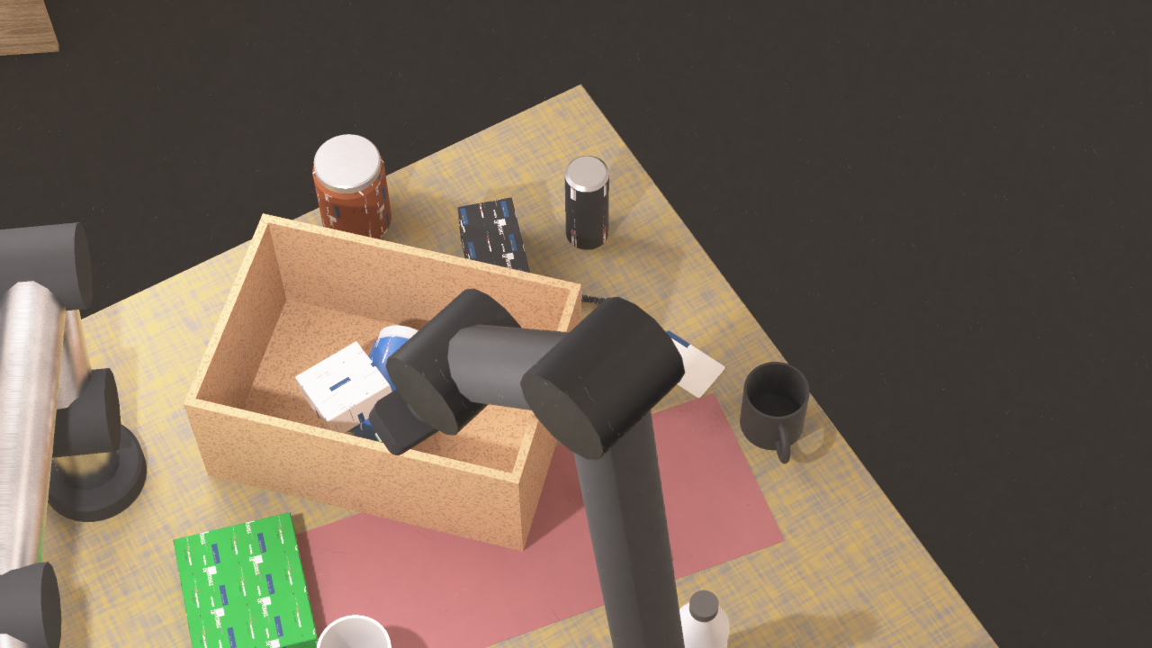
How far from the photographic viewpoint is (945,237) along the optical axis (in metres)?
3.592

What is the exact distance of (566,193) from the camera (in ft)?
8.204

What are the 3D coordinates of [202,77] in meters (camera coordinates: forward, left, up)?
(3.783, 0.678, 0.447)

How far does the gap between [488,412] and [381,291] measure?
0.628ft

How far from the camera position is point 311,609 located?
232.7cm

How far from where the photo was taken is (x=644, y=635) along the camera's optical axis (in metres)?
1.899

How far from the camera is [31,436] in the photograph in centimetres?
209.8

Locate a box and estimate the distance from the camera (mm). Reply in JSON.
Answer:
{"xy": [343, 388], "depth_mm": 2354}

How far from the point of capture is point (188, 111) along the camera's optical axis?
374.4cm

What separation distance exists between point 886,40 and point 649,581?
2.186 m

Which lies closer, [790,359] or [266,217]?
[266,217]

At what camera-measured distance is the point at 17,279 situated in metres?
2.157

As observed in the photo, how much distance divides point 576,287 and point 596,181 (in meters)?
0.177

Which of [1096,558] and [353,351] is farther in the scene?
[1096,558]

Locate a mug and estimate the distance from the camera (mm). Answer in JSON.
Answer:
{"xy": [774, 407], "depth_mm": 2459}

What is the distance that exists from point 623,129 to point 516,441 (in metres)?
1.376

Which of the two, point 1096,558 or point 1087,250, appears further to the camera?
point 1087,250

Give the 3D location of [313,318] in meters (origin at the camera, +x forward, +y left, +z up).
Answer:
(2.528, 0.318, 0.007)

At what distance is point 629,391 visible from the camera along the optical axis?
1594 mm
